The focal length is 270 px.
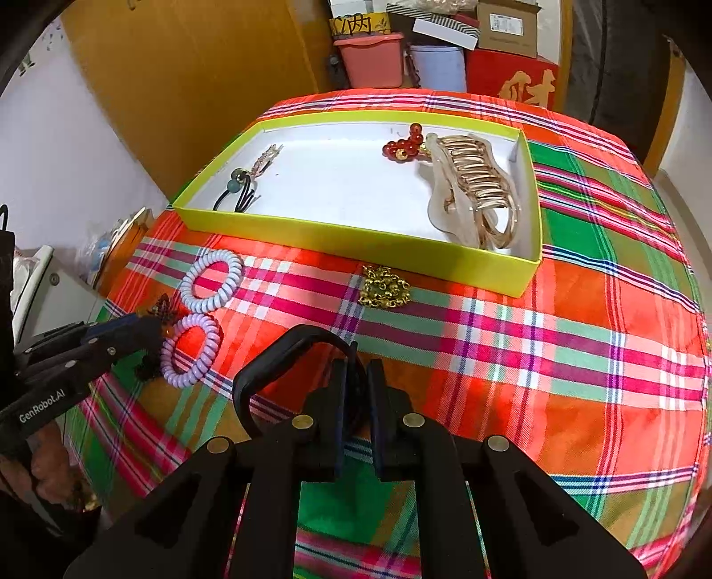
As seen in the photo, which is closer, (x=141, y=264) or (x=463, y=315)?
(x=463, y=315)

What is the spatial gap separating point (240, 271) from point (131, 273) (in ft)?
0.542

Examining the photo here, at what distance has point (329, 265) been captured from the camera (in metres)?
0.168

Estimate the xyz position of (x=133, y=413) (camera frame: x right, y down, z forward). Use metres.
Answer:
(-0.165, 0.085, 0.142)

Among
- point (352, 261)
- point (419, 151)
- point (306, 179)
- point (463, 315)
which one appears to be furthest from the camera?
point (306, 179)

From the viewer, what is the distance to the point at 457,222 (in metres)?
0.149

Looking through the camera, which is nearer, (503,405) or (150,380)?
(503,405)

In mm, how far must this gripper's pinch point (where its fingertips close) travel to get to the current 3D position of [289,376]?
37

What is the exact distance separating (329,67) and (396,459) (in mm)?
909

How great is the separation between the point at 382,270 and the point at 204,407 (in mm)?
135

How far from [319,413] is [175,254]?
0.216 m

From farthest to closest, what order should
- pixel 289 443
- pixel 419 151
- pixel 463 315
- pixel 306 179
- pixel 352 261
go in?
pixel 306 179 > pixel 419 151 > pixel 352 261 > pixel 463 315 > pixel 289 443

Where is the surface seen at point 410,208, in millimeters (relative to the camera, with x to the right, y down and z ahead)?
(39, -62, 179)

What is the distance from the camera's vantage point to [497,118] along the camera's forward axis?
0.235 meters

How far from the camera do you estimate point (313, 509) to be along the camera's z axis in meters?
0.101

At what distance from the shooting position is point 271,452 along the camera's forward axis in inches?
2.53

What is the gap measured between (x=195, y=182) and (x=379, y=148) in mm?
177

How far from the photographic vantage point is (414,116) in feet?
0.657

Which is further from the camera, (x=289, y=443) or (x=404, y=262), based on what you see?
(x=404, y=262)

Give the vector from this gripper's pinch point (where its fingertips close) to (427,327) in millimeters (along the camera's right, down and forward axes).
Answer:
(36, -22, 8)

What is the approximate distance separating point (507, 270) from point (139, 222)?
993mm

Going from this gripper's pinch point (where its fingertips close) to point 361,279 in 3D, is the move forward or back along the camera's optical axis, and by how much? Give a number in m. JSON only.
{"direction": "forward", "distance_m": 0.030}

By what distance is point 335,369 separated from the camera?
10.3 cm

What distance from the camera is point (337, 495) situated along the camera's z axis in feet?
0.340

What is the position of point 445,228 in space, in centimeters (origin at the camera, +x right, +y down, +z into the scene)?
(5.6, -4.4, 15.9)

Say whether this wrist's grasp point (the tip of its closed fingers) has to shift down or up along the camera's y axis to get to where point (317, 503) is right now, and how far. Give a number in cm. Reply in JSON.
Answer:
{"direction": "down", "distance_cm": 6.0}

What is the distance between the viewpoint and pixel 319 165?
22.6 centimetres
